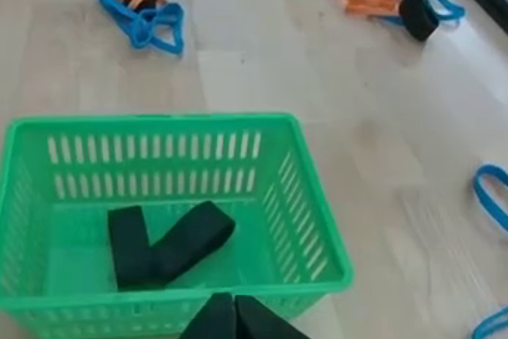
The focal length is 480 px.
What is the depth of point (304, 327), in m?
0.242
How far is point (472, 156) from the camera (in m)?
0.334
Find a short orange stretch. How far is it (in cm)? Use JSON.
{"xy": [369, 2], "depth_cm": 45.3}
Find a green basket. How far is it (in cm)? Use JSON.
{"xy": [88, 165], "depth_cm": 26.3}
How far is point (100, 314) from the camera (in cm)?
19.7
